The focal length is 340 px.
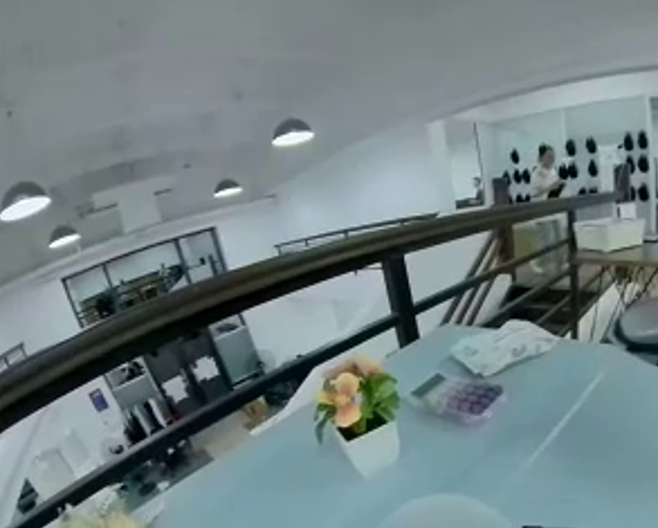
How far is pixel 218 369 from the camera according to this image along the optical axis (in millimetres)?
6555

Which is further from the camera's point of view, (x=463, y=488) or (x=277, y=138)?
(x=277, y=138)

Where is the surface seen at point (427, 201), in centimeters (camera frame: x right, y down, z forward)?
(128.0, -88.4, 455.6)

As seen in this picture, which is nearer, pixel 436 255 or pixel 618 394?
pixel 618 394

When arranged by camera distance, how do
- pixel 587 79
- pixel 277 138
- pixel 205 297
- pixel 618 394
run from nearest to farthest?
pixel 618 394, pixel 205 297, pixel 587 79, pixel 277 138

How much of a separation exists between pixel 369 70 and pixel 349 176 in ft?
6.00

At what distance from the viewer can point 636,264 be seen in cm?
111.5

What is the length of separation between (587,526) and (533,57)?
3.83m

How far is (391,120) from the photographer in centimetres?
449.3

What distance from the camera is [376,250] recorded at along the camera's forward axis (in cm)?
83.3

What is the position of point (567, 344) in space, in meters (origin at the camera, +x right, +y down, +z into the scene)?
(0.463, 0.141, 0.545)

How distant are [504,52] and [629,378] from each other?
364.9cm

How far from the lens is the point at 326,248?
30.58 inches

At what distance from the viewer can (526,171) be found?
4647 mm

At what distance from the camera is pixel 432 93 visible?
383.6 centimetres

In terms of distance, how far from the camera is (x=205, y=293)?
24.93 inches

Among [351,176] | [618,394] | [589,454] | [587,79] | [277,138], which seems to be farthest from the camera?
[351,176]

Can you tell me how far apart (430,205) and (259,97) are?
105.45 inches

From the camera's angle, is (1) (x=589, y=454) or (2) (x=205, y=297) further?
(2) (x=205, y=297)

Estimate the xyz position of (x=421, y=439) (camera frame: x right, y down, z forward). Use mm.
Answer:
(117, 236, 407)

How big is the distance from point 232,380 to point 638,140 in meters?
7.74

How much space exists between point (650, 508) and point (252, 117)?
18.549ft

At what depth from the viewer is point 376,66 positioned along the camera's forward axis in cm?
395.9
